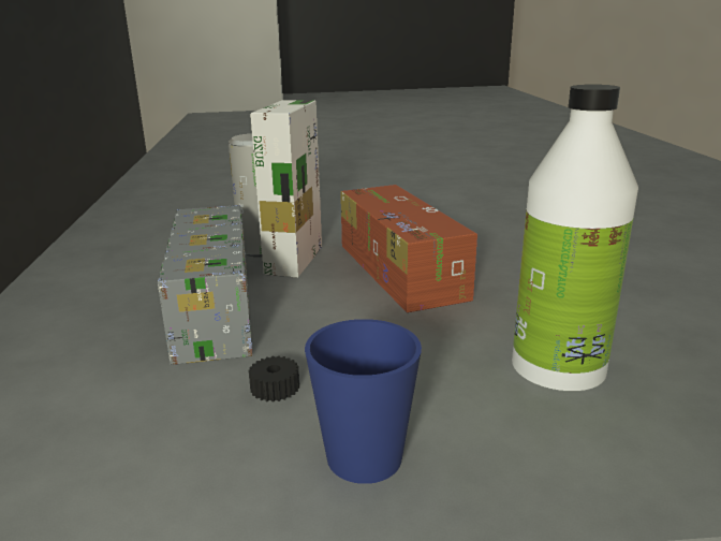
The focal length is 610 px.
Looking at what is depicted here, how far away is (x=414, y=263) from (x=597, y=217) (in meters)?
0.185

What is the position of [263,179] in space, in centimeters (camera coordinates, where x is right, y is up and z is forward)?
(-9.8, 9.1, 61.2)

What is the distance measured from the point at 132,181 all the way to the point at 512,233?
25.47 inches

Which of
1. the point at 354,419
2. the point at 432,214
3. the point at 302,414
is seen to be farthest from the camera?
the point at 432,214

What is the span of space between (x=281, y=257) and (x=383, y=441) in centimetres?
32.6

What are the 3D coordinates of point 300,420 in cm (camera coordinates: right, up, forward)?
(-4.1, -10.4, 42.2)

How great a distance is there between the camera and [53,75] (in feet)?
3.663

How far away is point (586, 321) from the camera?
43.0 centimetres

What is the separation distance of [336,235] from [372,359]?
0.393m

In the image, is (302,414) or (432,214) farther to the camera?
(432,214)

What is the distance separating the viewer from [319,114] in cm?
167.0

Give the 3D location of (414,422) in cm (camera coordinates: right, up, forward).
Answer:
(3.7, -10.4, 41.9)

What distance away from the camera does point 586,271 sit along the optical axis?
415 millimetres

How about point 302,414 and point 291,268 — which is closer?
point 302,414

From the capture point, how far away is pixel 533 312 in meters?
0.445

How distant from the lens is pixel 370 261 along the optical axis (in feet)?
2.102

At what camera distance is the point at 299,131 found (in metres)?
0.616

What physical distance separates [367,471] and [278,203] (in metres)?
0.331

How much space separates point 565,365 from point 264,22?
150.0 centimetres

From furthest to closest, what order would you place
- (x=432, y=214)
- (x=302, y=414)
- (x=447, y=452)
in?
(x=432, y=214)
(x=302, y=414)
(x=447, y=452)

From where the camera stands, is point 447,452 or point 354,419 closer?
point 354,419

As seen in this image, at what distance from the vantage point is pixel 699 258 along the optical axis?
682mm

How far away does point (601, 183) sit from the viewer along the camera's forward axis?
396mm
